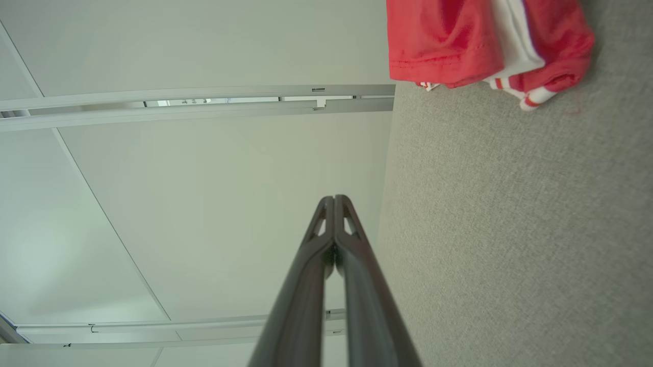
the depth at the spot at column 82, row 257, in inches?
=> 40.4
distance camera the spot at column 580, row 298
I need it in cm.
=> 13.2
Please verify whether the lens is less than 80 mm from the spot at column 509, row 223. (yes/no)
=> no
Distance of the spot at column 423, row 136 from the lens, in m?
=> 0.292
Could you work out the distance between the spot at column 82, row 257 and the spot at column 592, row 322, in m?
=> 1.496
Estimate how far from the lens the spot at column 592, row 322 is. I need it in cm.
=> 12.6
